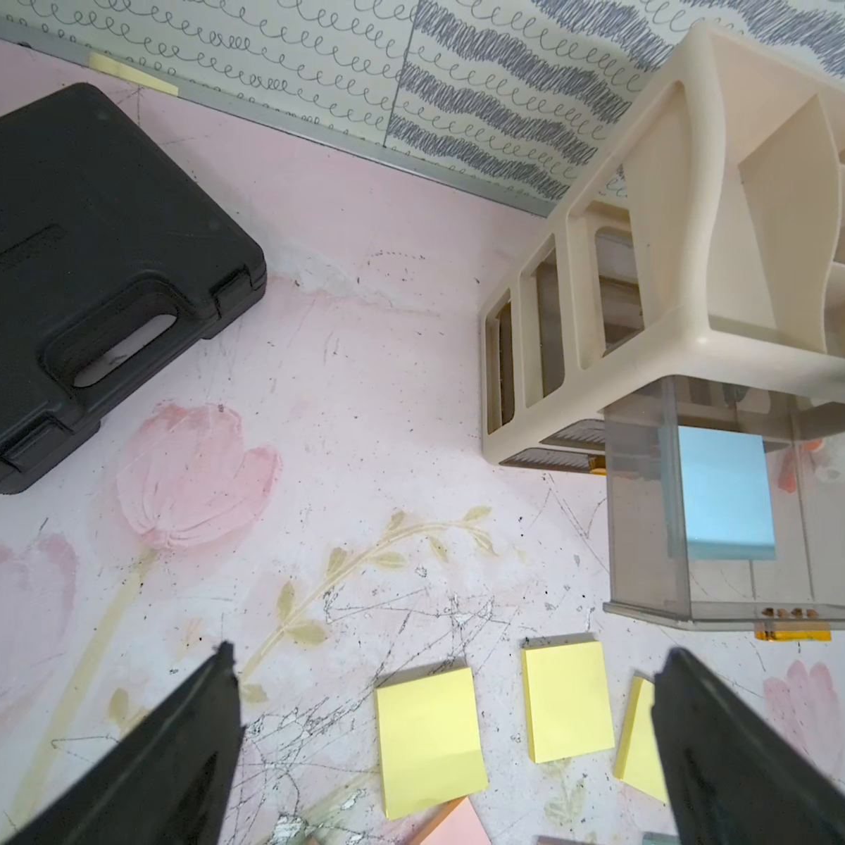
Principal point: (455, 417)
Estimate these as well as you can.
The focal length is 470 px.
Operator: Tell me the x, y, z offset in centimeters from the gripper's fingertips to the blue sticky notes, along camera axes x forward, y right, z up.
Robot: (20.3, 17.4, 0.0)
